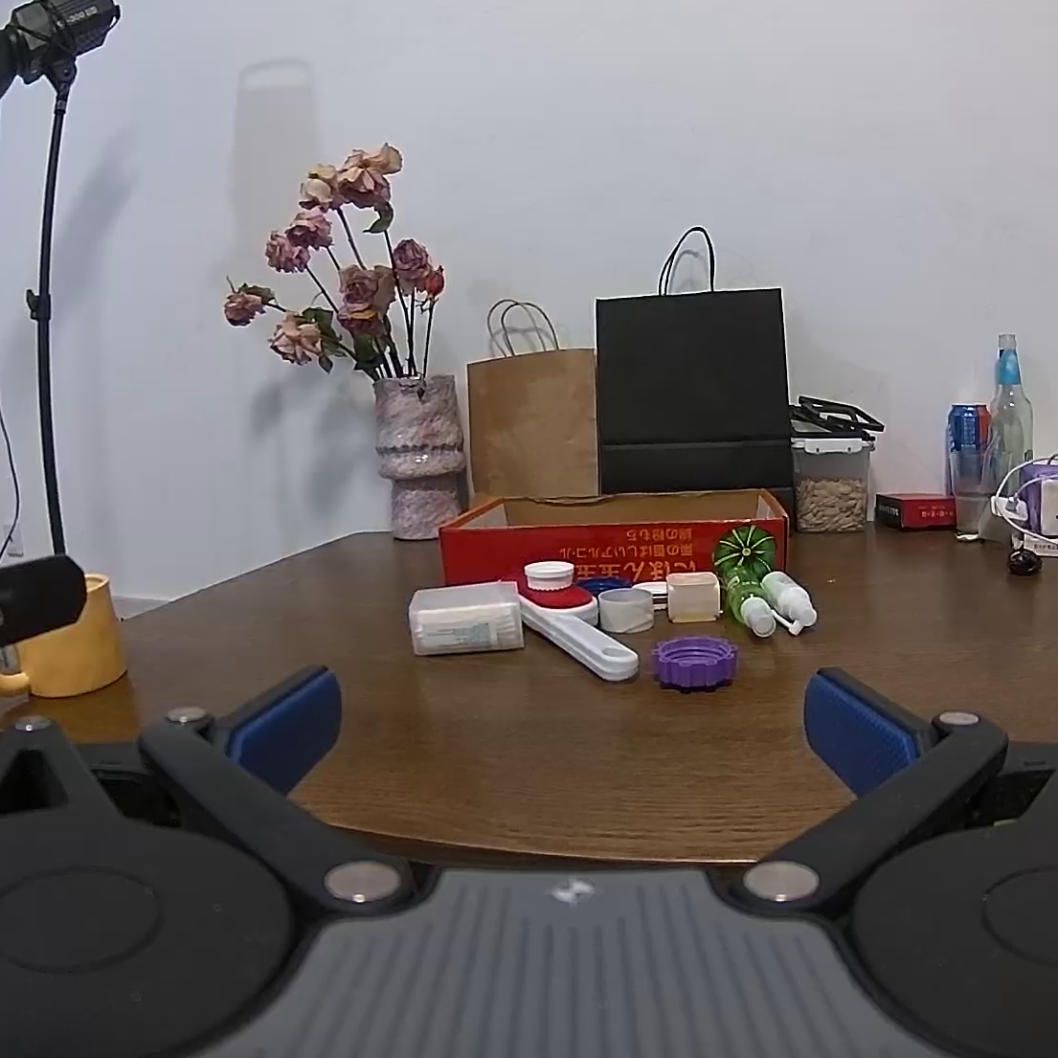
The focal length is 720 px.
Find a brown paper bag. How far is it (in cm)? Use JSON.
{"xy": [533, 441], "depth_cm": 100.9}
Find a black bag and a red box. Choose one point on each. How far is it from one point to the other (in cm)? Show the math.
Black bag: pixel (693, 407), depth ~ 90.9 cm
Red box: pixel (640, 537), depth ~ 63.8 cm
Offset in the image plane ~ 18.1 cm
Depth offset = 90.9 - 63.8 = 27.1 cm
Total distance = sqrt(offset in the image plane**2 + depth offset**2) = sqrt(18.1**2 + 27.1**2) = 32.6 cm
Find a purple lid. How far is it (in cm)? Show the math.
Pixel: (698, 662)
Edge pixels: (653, 662), (735, 662)
Size in the image = 735 - 653 = 82 px
Real size ~ 5.1 cm
Distance from the camera = focal length * real size / size in the image = 720 * 5.1 / 82 = 44.8 cm
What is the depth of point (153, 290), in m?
1.217
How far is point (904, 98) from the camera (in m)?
0.865
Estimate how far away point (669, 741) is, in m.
0.365
